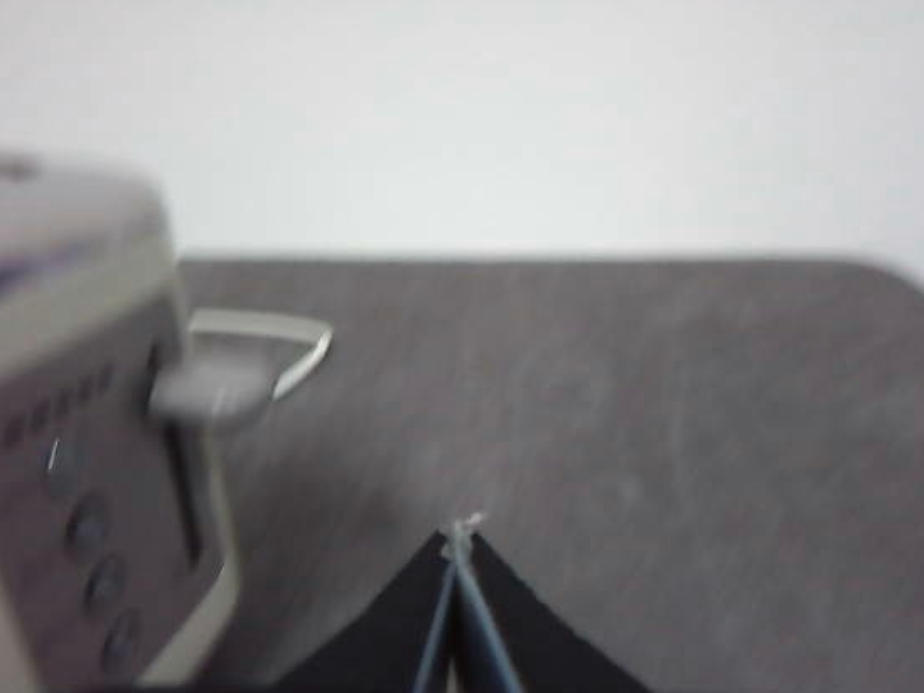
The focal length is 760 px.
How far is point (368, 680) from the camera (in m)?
0.081
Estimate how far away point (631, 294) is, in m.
0.655
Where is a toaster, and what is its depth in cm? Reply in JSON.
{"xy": [78, 569], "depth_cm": 19.5}
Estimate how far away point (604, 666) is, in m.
0.087
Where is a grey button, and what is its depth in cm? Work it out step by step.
Location: (90, 520)
Opposite edges: (87, 494), (87, 562)
Size in the image = 562 - 494 = 68 px
Actual size: about 1.8 cm
Distance = focal length * actual size / size in the image = 760 * 1.8 / 68 = 20.1 cm
